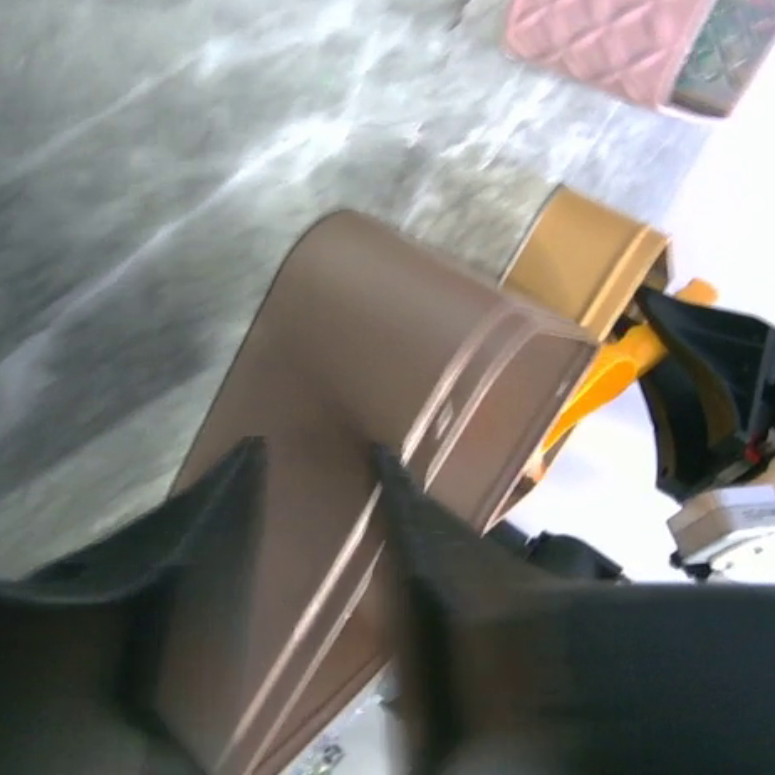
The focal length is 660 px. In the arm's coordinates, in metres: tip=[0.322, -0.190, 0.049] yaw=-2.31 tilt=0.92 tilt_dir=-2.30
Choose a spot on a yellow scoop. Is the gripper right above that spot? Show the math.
Yellow scoop: at (619, 363)
Going straight down, the gripper lands at: (317, 454)
Gap right in the image ≈ 0.243 m
Gap up in the image ≈ -0.168 m, after correcting for the viewing angle (in raw pixels, the point is above the landing spot)
Image right, in the arm's axes = (cos(yaw), sin(yaw)) = (cos(-2.31), sin(-2.31)) = (-0.674, -0.739)
Image up, in the arm's axes = (-sin(yaw), cos(yaw)) = (0.739, -0.674)
Move = gap right × image right + gap up × image up = 0.243 × (-0.674, -0.739) + (-0.168) × (0.739, -0.674) = (-0.288, -0.066) m
Target = tip + move = (0.322, -0.190) + (-0.288, -0.066) = (0.034, -0.256) m
Length of the move = √((-0.288)² + (-0.066)²) = 0.295 m
Lined up (within 0.02 m)? 0.295 ≥ 0.02, so no
